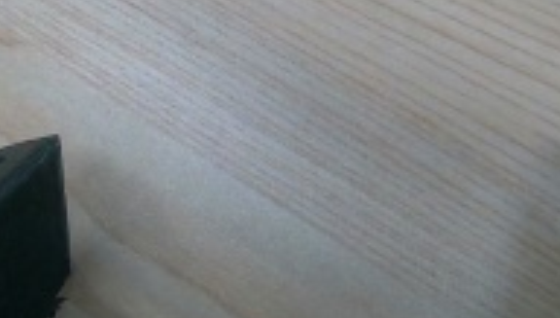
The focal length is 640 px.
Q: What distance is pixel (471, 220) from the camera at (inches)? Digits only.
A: 4.2
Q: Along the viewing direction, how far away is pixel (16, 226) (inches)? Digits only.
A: 2.9
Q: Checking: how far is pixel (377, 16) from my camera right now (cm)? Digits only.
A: 12.4
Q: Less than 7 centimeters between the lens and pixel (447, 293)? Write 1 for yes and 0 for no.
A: 0
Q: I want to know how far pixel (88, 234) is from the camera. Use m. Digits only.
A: 0.104
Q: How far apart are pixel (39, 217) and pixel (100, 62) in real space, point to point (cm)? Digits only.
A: 4.6
